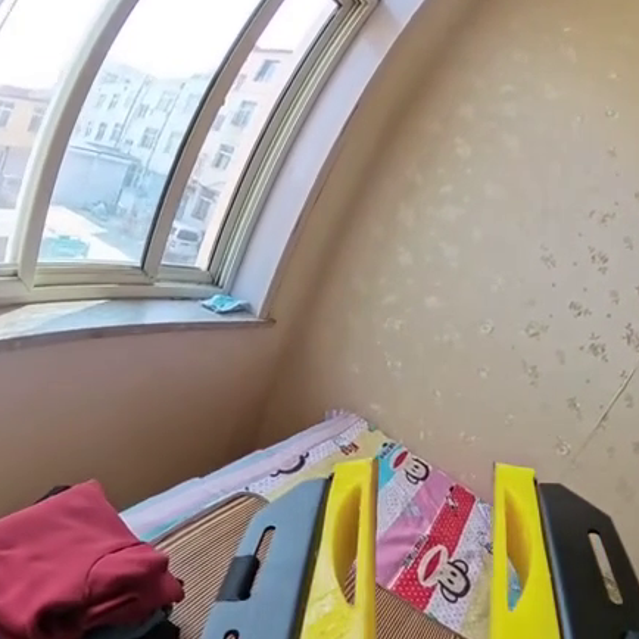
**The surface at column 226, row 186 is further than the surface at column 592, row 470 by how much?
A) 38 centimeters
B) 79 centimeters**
A

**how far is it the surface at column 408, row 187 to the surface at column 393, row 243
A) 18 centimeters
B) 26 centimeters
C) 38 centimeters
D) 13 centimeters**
B

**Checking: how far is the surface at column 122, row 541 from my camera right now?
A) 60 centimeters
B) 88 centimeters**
A

